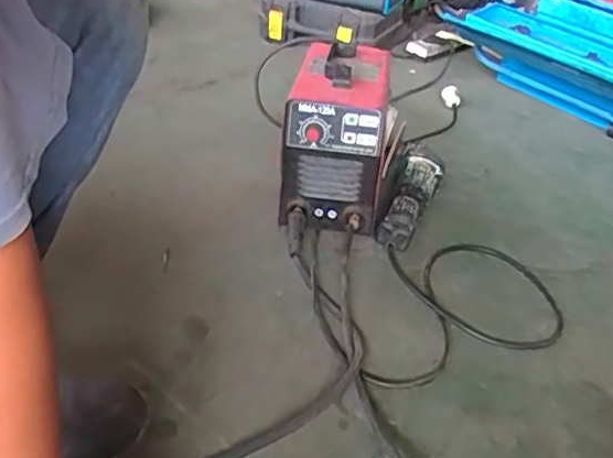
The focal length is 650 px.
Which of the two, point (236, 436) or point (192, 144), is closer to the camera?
point (236, 436)

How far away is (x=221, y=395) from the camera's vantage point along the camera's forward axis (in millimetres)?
679

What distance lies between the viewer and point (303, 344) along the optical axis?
0.755 metres

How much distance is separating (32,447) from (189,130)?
87.1 centimetres

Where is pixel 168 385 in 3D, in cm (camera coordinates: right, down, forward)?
(-14.5, 16.5, 68.2)

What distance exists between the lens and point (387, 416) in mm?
674

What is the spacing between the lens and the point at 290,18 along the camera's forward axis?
1.557 m

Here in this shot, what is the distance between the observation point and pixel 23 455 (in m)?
0.375

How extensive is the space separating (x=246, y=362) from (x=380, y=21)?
105.4 centimetres

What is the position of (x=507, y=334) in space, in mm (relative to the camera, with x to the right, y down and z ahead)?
(247, 129, 793)

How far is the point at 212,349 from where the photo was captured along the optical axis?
0.733 meters

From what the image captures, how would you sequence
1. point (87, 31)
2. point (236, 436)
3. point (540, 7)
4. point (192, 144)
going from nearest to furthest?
1. point (87, 31)
2. point (236, 436)
3. point (192, 144)
4. point (540, 7)

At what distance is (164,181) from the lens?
1.038 meters

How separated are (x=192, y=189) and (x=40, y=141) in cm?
68.6

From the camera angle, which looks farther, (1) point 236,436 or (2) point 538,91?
(2) point 538,91

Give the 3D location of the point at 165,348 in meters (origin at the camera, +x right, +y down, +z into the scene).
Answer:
(-0.157, 0.134, 0.727)

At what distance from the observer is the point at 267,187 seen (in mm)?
1035

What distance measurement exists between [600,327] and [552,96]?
679 mm

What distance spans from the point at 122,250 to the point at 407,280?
1.252ft

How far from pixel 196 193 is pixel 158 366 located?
1.251 ft

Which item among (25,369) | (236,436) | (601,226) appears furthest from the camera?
(601,226)

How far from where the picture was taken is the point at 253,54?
1502mm

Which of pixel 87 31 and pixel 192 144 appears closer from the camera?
pixel 87 31
